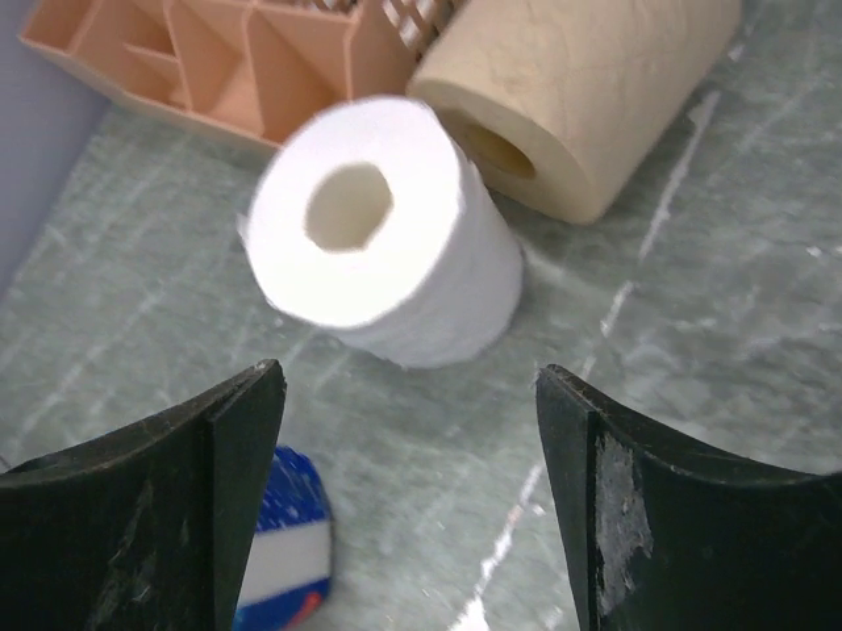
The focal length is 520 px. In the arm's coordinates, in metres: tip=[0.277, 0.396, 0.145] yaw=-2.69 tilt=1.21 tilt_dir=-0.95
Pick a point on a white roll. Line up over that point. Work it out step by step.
White roll: pixel (378, 239)
Going straight down, the gripper lands at: (532, 413)
Offset right in the image ≈ -0.034 m
Offset up in the image ≈ 0.060 m
Image right, in the arm's axes = (cos(yaw), sin(yaw)) = (cos(-2.69), sin(-2.69)) = (-0.900, -0.436)
Image up, in the arm's axes = (-sin(yaw), cos(yaw)) = (0.436, -0.900)
Move = offset right × image right + offset up × image up = -0.034 × (-0.900, -0.436) + 0.060 × (0.436, -0.900) = (0.057, -0.039) m
Target = tip + move = (0.277, 0.396) + (0.057, -0.039) = (0.334, 0.357) m
Length of the move = √(0.057² + (-0.039)²) = 0.069 m
Already lined up (within 0.02 m)? 0.069 ≥ 0.02, so no
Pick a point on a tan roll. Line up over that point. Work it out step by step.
Tan roll: pixel (557, 92)
Going straight down, the gripper lands at: (532, 413)
Offset right in the image ≈ 0.039 m
Offset up in the image ≈ 0.110 m
Image right, in the arm's axes = (cos(yaw), sin(yaw)) = (cos(-2.69), sin(-2.69)) = (-0.900, -0.436)
Image up, in the arm's axes = (-sin(yaw), cos(yaw)) = (0.436, -0.900)
Move = offset right × image right + offset up × image up = 0.039 × (-0.900, -0.436) + 0.110 × (0.436, -0.900) = (0.013, -0.116) m
Target = tip + move = (0.277, 0.396) + (0.013, -0.116) = (0.290, 0.280) m
Length of the move = √(0.013² + (-0.116)²) = 0.117 m
Already lined up (within 0.02 m)? 0.117 ≥ 0.02, so no
